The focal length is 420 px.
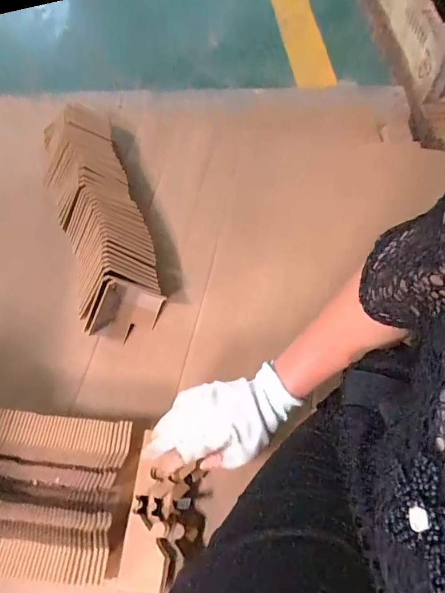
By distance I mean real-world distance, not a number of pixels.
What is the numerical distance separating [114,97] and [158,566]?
858mm

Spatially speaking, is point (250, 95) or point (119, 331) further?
point (250, 95)

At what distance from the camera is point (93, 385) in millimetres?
578

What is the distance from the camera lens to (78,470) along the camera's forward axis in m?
0.492

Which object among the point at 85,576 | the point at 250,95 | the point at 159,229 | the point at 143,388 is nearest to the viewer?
the point at 85,576

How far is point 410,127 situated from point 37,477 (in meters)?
0.924

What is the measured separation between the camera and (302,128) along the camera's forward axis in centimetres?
88.9

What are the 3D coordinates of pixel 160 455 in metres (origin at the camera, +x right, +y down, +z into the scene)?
(-0.066, 0.169, 0.446)

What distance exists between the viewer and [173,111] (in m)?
0.925

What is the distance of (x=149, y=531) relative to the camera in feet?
1.497

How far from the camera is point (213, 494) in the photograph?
0.515 metres

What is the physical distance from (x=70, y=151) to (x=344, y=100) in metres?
0.541

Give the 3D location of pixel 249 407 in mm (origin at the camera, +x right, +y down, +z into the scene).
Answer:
(28, 119, 448)

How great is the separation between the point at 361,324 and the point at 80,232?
1.394 ft

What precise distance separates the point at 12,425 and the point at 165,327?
0.236m

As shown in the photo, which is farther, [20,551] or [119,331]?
[119,331]

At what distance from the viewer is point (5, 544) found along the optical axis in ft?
1.455

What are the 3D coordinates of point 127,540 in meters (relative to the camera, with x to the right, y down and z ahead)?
(-0.103, 0.265, 0.454)

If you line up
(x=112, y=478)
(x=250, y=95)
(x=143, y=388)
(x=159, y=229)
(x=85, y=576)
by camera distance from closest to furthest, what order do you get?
(x=85, y=576)
(x=112, y=478)
(x=143, y=388)
(x=159, y=229)
(x=250, y=95)

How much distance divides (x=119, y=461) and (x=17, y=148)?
782 mm

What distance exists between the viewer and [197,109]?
910 mm

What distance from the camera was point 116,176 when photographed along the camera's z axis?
2.260 feet
